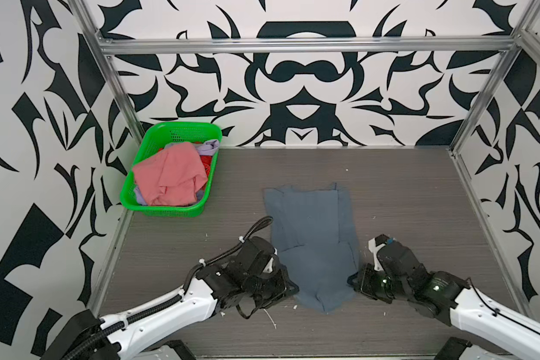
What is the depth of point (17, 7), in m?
0.690
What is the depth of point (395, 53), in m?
0.995
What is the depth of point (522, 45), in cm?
89.8
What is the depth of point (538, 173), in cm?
87.1
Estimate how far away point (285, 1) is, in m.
0.882
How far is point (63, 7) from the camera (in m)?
0.833
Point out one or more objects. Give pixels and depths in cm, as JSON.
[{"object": "aluminium frame back crossbar", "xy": [419, 40], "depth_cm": 97.9}]
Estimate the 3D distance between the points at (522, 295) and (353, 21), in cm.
91.4
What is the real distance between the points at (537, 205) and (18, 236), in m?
1.243
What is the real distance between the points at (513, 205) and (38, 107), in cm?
128.2
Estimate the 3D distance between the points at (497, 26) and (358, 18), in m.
0.406
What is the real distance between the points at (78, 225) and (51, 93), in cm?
34.9
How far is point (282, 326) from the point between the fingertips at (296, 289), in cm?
11.4
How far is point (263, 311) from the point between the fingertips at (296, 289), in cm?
12.3
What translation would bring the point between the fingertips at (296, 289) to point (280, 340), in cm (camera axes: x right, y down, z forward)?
-3.9, 12.8, 0.4
